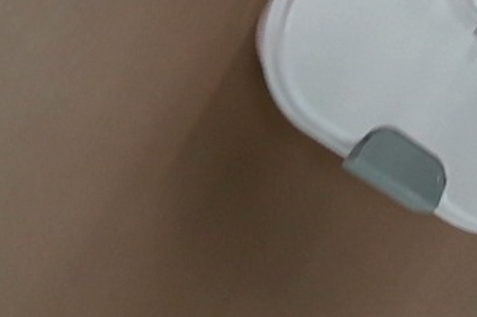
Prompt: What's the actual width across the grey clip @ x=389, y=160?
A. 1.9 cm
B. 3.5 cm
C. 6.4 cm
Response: B. 3.5 cm

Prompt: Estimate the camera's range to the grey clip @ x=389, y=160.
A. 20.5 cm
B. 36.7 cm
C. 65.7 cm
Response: B. 36.7 cm

